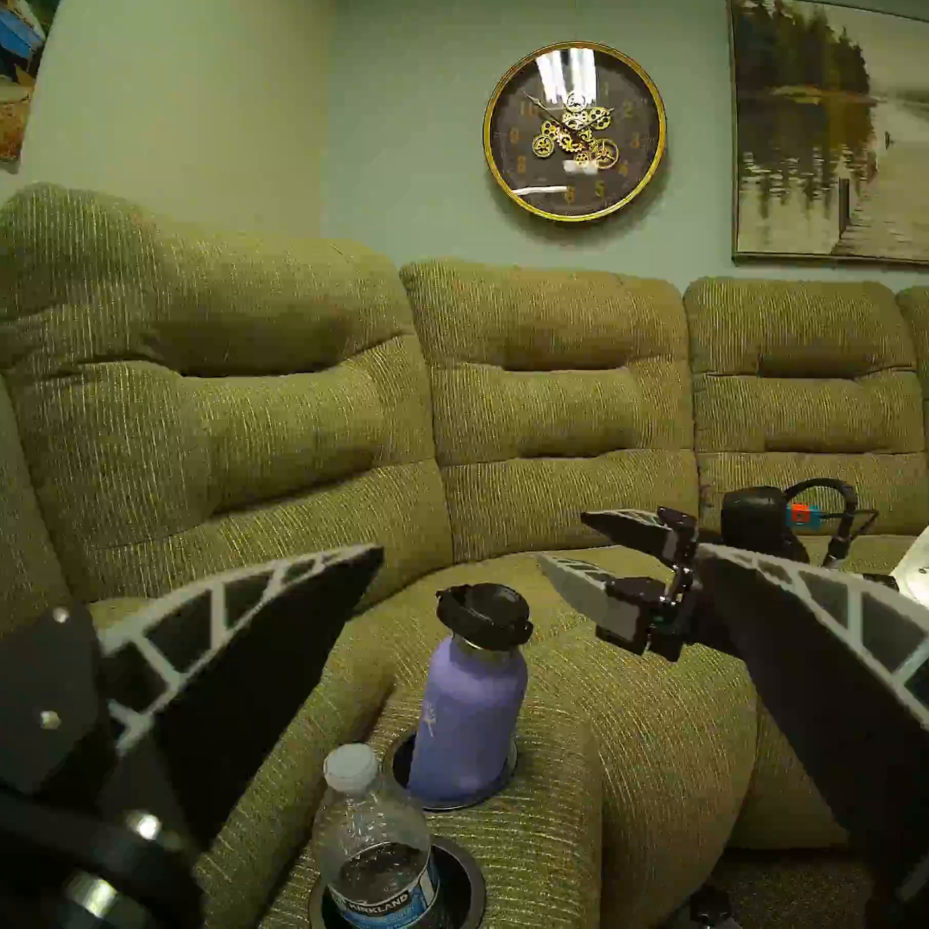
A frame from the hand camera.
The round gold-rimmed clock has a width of 0.60 m.
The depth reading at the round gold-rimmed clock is 1.58 m.
